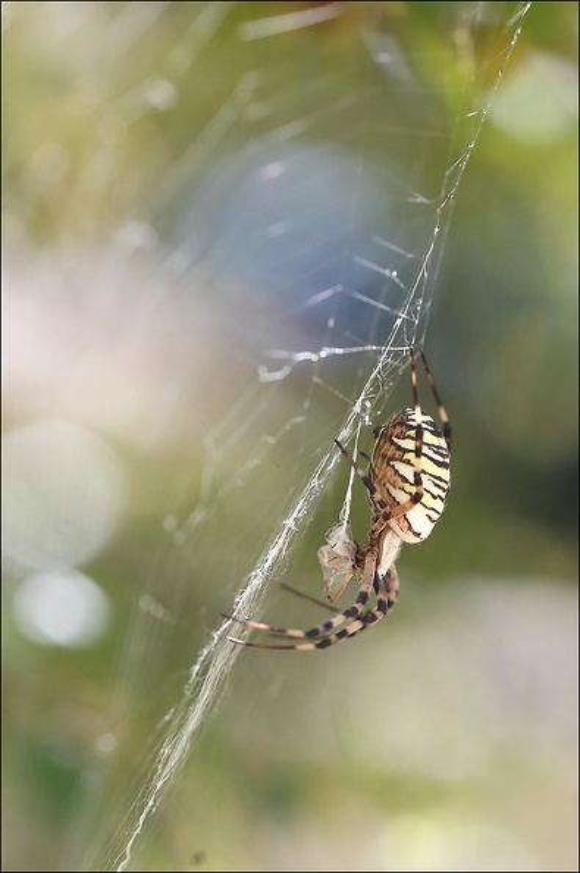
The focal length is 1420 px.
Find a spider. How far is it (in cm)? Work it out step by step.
Position in the image: (392, 519)
Edges: (313, 648), (442, 404)
Apparent span = √((442 − 313)² + (648 − 404)²) = 276 px
Physical span ≈ 3.0 cm
Depth = focal length × physical span ÷ apparent span = 1420 × 3.0 ÷ 276 = 15.4 cm
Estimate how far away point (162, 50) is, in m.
0.189
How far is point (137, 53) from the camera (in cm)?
19.2
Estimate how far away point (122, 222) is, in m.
0.202
